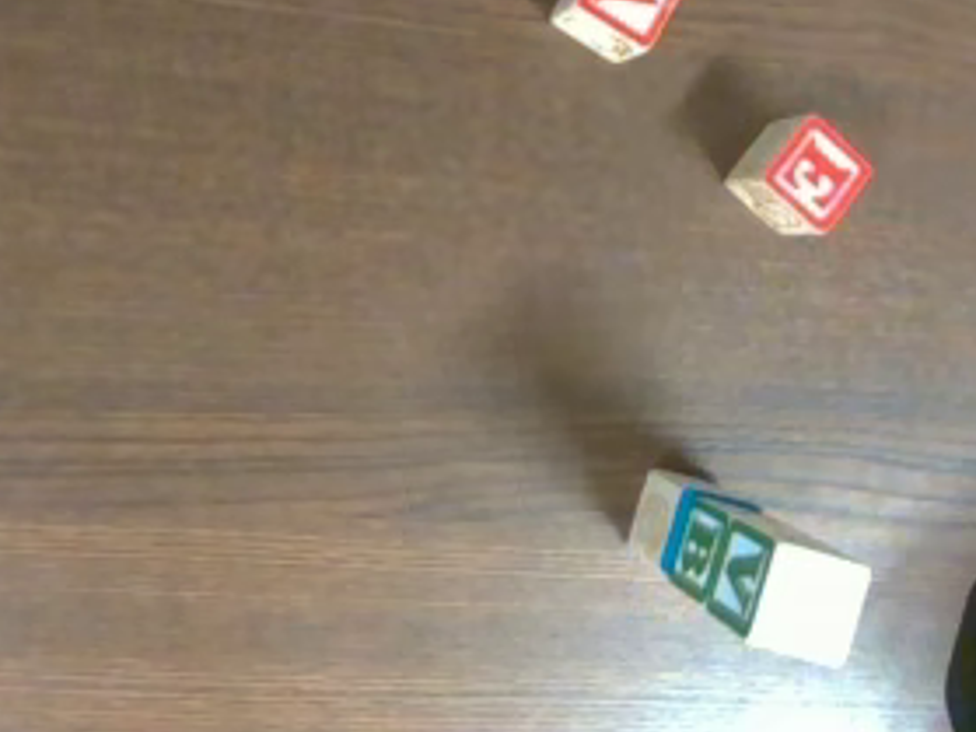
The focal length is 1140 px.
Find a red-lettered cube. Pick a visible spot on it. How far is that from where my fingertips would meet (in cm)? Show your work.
Where the fingertips would meet: pixel (395, 650), depth ≈ 9.5 cm
Red-lettered cube: pixel (802, 173), depth ≈ 38.3 cm
Forward = object depth − fingertip depth = 38.3 − 9.5 = 28.8 cm
Right of the fingertips ≈ 13.5 cm
Down from the fingertips ≈ -5.9 cm
Total distance = √(forward² + right² + down²) = √(28.8² + 13.5² + (-5.9)²) = 32.3 cm
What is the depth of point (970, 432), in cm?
42.8
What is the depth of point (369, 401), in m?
0.392
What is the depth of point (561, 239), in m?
0.402
